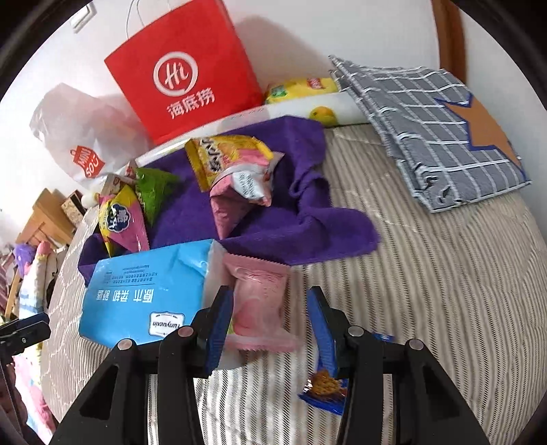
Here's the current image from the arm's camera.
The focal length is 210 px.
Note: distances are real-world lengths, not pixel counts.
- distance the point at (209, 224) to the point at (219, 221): 4.1 cm.
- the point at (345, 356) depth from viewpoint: 6.6 cm.
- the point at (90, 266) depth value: 20.0 cm.
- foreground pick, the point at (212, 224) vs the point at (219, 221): The point at (219, 221).
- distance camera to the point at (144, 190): 24.0 cm.
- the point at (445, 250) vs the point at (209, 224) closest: The point at (445, 250).
